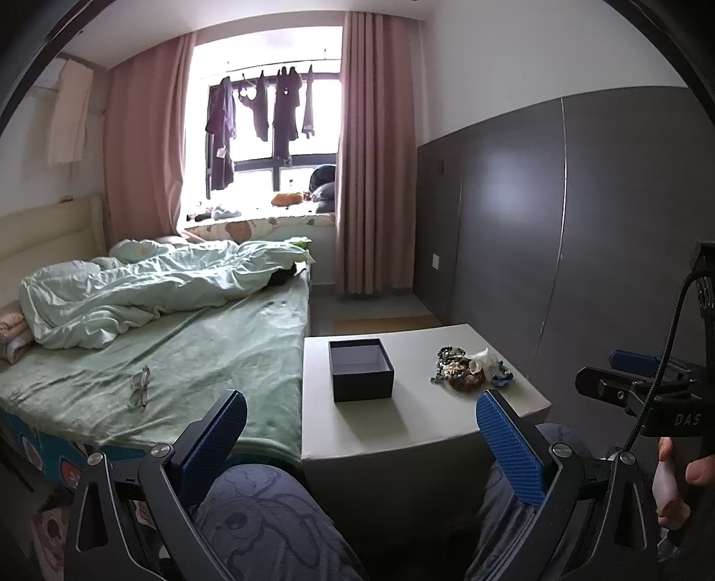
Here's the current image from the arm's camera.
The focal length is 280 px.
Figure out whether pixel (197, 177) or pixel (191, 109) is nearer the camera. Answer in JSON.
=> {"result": "pixel (191, 109)"}
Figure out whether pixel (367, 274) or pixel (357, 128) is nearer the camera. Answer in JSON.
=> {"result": "pixel (357, 128)"}
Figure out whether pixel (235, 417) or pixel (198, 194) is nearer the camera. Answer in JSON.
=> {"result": "pixel (235, 417)"}
